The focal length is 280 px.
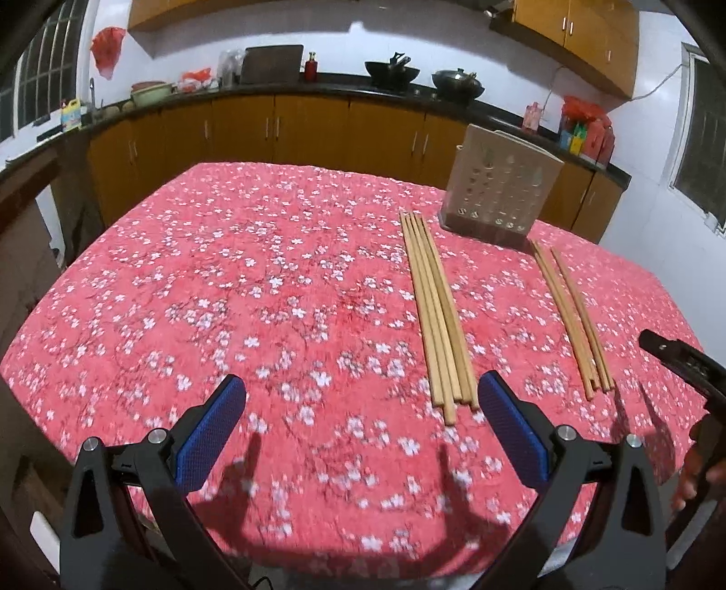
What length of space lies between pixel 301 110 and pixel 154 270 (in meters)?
1.291

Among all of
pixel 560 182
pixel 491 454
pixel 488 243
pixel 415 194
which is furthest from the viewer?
pixel 560 182

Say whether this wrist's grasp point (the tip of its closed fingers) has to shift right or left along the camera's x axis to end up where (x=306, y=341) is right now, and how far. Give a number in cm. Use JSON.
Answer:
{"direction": "left", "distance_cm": 3.8}

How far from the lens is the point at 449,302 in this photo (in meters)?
0.237

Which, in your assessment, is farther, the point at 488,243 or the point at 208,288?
the point at 488,243

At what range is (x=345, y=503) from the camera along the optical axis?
116mm

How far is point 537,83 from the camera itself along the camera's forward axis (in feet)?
4.240

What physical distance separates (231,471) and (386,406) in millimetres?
101

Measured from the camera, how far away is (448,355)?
19.3cm

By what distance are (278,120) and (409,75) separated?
74.9 centimetres

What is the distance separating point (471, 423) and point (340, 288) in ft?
0.486

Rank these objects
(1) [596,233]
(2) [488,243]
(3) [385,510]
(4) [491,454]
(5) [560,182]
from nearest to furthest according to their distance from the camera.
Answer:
(3) [385,510], (4) [491,454], (2) [488,243], (5) [560,182], (1) [596,233]

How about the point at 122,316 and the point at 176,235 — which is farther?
the point at 176,235

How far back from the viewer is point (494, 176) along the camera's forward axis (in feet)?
0.947

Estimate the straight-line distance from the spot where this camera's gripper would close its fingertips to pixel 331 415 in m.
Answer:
0.047

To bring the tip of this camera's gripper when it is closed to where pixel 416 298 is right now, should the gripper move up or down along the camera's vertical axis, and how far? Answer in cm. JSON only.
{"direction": "up", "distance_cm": 3.1}

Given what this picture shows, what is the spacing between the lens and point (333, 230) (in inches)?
12.05

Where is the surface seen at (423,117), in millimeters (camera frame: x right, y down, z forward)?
(300, -874, 1160)

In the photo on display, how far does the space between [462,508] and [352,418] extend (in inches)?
3.44

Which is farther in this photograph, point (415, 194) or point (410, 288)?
point (415, 194)

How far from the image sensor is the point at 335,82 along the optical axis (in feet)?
4.744

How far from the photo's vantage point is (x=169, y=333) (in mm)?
172

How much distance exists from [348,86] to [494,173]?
1.462 meters

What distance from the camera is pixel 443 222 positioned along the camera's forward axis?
35.1 cm

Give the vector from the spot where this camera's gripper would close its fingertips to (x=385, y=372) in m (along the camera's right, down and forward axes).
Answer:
(0.016, 0.017, 0.051)

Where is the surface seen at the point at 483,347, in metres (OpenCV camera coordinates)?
(0.099, 0.043, 0.210)

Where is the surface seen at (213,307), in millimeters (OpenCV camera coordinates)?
(-118, 10, 199)
